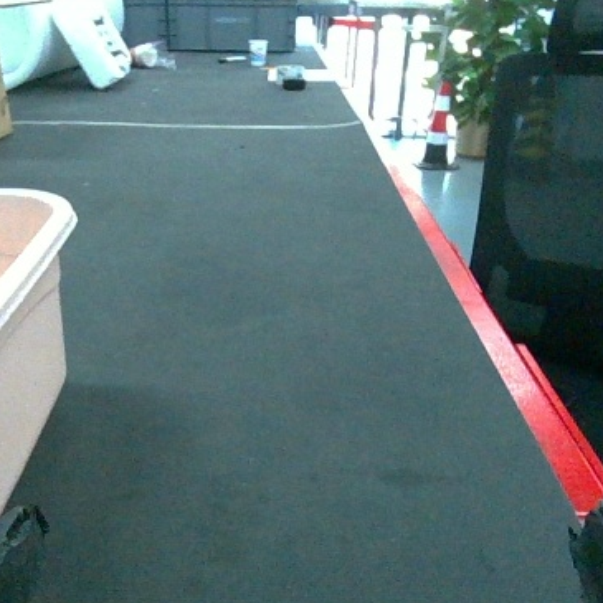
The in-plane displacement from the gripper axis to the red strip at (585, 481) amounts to 211 millimetres to the right and 209 millimetres down.
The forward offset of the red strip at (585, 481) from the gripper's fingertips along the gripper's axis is 270 millimetres.
